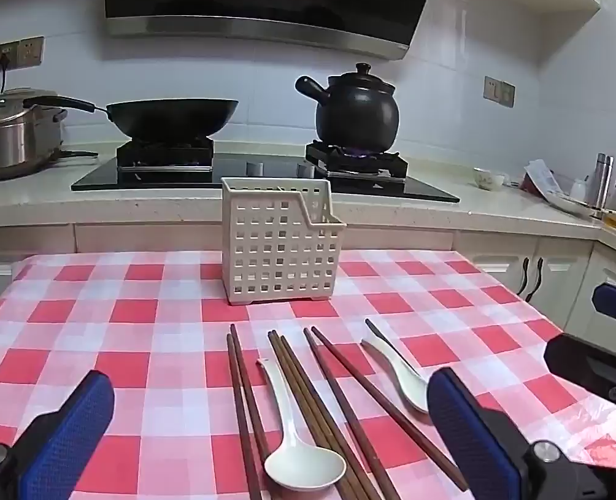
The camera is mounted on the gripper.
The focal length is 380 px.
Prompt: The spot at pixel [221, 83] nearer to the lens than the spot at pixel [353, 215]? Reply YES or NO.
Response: NO

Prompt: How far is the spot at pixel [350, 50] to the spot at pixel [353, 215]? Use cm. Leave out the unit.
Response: 69.5

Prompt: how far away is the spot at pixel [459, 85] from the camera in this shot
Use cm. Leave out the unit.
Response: 125.8

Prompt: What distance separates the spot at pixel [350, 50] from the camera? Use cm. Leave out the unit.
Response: 106.4

